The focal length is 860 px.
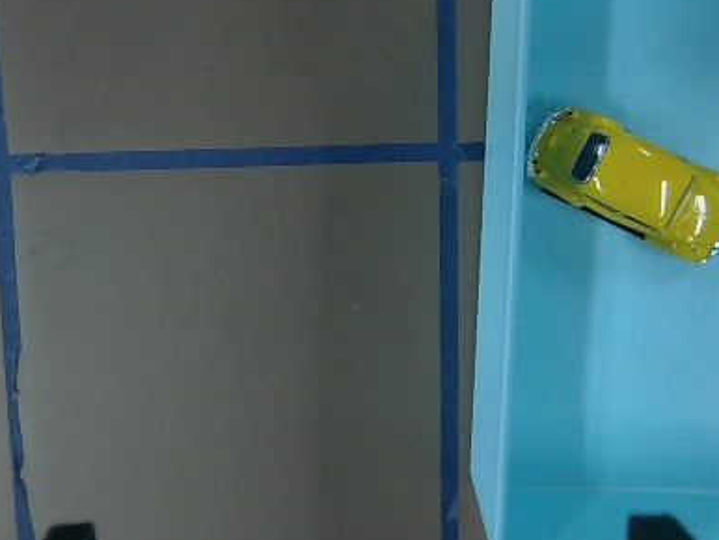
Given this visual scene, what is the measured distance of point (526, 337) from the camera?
47.7cm

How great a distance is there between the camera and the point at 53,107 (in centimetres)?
44.1

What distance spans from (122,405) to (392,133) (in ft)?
0.692

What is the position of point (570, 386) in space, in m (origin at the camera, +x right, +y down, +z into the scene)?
(0.115, 0.063, 0.484)

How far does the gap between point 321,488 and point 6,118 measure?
26.6 cm

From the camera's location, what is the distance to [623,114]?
0.457 m

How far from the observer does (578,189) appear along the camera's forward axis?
43.3cm

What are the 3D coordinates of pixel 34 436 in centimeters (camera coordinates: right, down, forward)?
(-18.2, 9.3, 47.7)

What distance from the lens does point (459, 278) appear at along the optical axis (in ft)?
1.547

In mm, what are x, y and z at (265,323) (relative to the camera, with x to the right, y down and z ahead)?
(-52, 29, 471)

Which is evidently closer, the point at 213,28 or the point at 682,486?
the point at 213,28

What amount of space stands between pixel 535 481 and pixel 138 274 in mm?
247

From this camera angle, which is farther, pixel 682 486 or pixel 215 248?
pixel 682 486

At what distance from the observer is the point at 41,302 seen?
0.462 m

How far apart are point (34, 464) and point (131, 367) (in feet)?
0.262

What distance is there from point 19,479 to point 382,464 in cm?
20.5

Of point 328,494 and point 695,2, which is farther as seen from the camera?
point 328,494

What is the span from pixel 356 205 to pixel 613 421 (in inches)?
7.30

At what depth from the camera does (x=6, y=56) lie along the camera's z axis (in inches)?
17.12

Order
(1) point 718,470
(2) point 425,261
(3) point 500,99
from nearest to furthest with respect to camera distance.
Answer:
(3) point 500,99, (2) point 425,261, (1) point 718,470

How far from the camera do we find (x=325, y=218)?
1.513 ft

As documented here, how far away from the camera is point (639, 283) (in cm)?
47.5

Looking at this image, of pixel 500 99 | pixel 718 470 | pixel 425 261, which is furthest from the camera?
pixel 718 470
